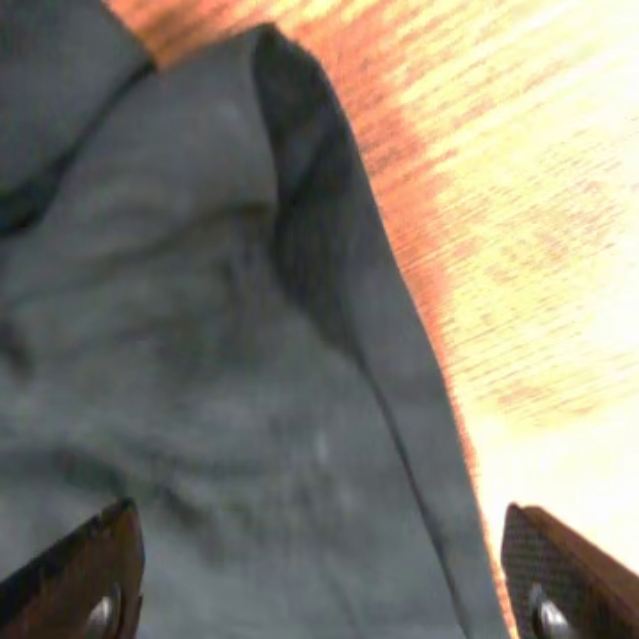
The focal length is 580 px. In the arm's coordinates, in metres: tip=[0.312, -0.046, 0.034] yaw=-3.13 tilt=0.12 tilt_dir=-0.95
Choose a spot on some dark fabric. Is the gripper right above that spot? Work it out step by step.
Dark fabric: at (94, 313)
Going straight down, the gripper lands at: (348, 411)
Offset right in the picture ≈ -0.058 m
Offset up in the picture ≈ 0.023 m
Picture right, in the arm's axes = (cos(yaw), sin(yaw)) = (cos(-3.13), sin(-3.13)) = (-1.000, -0.012)
Picture up, in the arm's axes = (-sin(yaw), cos(yaw)) = (0.012, -1.000)
Move = offset right * picture right + offset up * picture up = -0.058 * (-1.000, -0.012) + 0.023 * (0.012, -1.000) = (0.058, -0.022) m
New position = tip + move = (0.312, -0.046) + (0.058, -0.022) = (0.370, -0.068) m
Length of the move = sqrt(0.058^2 + (-0.022)^2) = 0.062 m
Lined up (within 0.02 m)? 0.062 >= 0.02, so no
